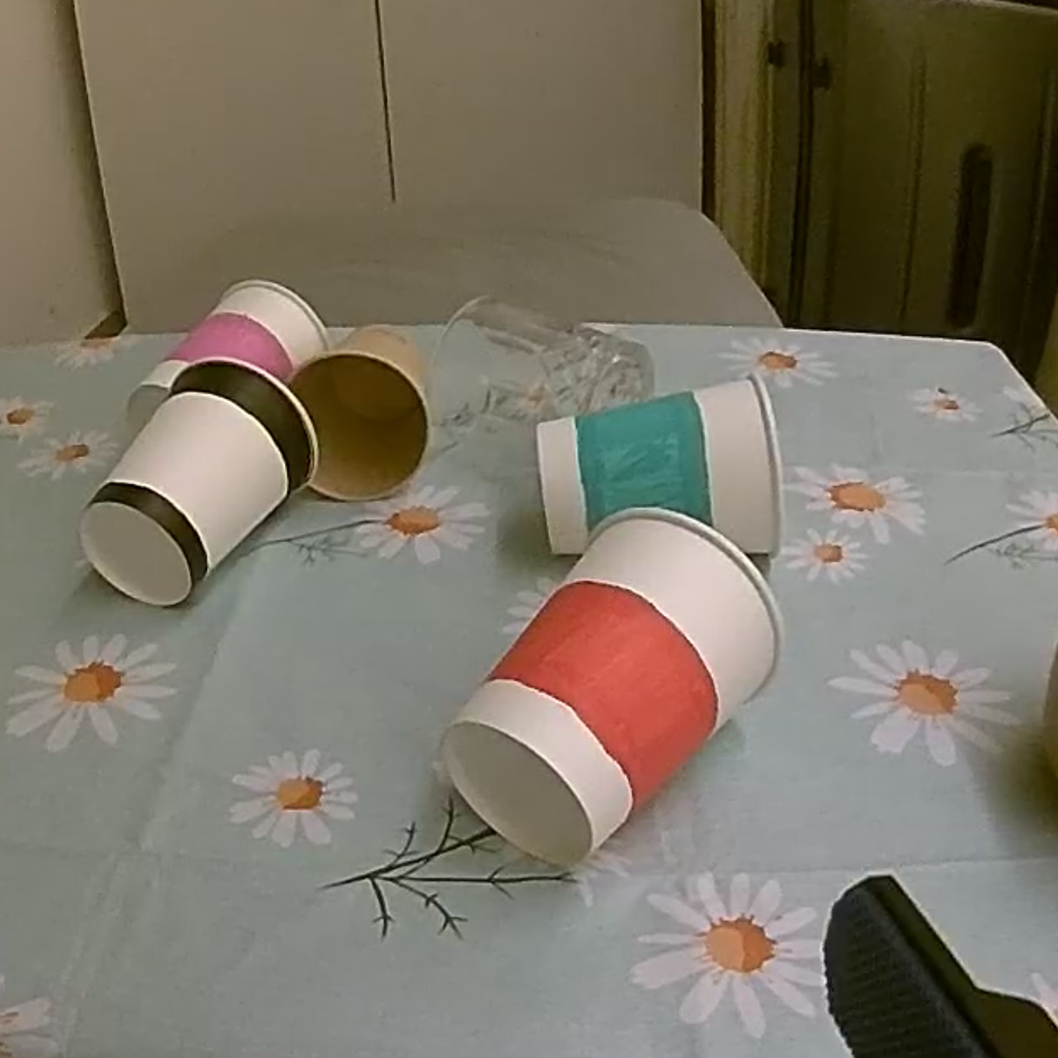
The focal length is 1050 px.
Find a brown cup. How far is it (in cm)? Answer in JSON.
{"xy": [360, 394], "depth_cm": 45.5}
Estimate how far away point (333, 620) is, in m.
0.401
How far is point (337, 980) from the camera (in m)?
0.268
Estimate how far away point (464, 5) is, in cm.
140.3
